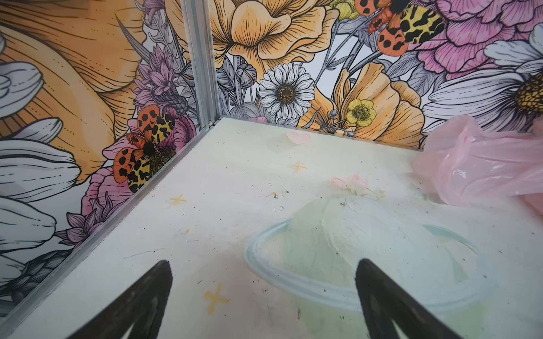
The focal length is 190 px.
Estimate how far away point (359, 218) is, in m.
0.256
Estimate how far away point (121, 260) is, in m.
0.207
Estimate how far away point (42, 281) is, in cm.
22.8
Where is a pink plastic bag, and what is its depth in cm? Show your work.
Position in the image: (472, 164)
Endpoints: (477, 125), (477, 197)
Span in the image = 197 − 125 = 72 px
Real span ≈ 9.6 cm
Depth = focal length × real span ÷ span in the image = 190 × 9.6 ÷ 72 = 25.3 cm
